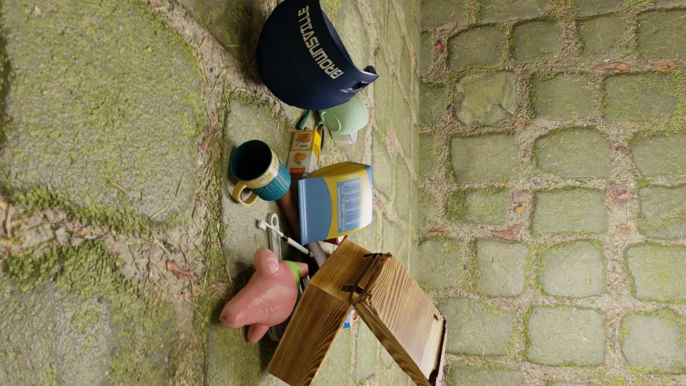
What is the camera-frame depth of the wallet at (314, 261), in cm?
116.9
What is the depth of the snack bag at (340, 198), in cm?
114.5
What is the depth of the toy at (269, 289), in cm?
91.6
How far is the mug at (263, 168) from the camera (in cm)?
92.4
